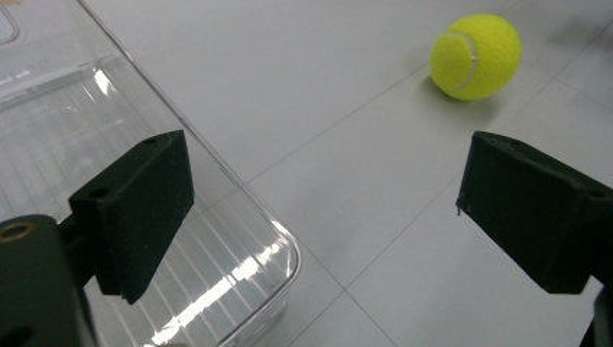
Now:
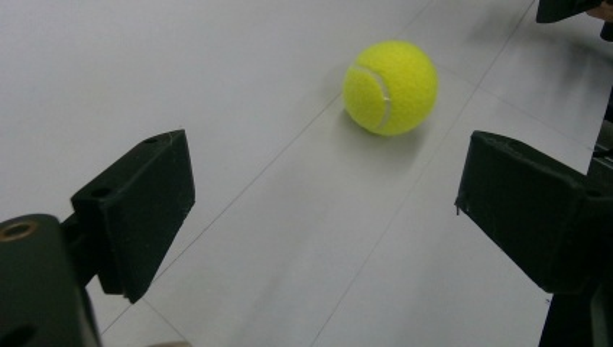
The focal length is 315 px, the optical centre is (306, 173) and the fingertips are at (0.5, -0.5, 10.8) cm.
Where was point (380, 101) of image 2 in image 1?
[468, 60]
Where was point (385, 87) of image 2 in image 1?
[473, 47]
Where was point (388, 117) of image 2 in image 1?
[472, 76]
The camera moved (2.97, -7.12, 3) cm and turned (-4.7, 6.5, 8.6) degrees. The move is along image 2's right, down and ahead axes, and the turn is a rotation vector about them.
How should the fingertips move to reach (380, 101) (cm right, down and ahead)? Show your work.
Match in image 1: (468, 60)
Lens distortion: small
With the camera's turn undone = (468, 60) rotated by (4.7, -6.5, -8.6) degrees = (410, 16)
Disparity in y = 16 - 101 = -85 px
Pixels from centre = 16 - 173 = -157 px
Depth = (focal length · move down - pixels from centre · move ahead) / disparity = (315 · (-7.12) - (-157) · 3) / (-85) = (-2242.8 - (-471)) / (-85) = -1771.8 / (-85) = 20.8 cm
Right of the camera = (x - centre x) · depth / focal length = (380 - 306) · 20.8 / 315 = 4.9 cm
Down from the camera = (y - centre y) · depth / focal length = (101 - 173) · 20.8 / 315 = -4.8 cm
Offset = (right, down, depth) - fingertips = (4.9, -4.8, 20.8) - (0.5, -0.5, 10.8) = (4.4, -4.3, 10.0) cm
Between the fingers? no
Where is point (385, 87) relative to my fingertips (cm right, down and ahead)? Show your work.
Match in image 1: (473, 47)
Lens distortion: small
With the camera's turn undone = (473, 47) rotated by (4.7, -6.5, -8.6) degrees = (413, 2)
Disparity in y = 2 - 87 = -85 px
Pixels from centre = 2 - 173 = -171 px
Depth = (focal length · move down - pixels from centre · move ahead) / disparity = (315 · (-7.12) - (-171) · 3) / (-85) = (-2242.8 - (-513)) / (-85) = -1729.8 / (-85) = 20.4 cm
Right of the camera = (x - centre x) · depth / focal length = (385 - 306) · 20.4 / 315 = 5.1 cm
Down from the camera = (y - centre y) · depth / focal length = (87 - 173) · 20.4 / 315 = -5.6 cm
Offset = (right, down, depth) - fingertips = (5.1, -5.6, 20.4) - (0.5, -0.5, 10.8) = (4.6, -5.1, 9.6) cm
Between the fingers? no
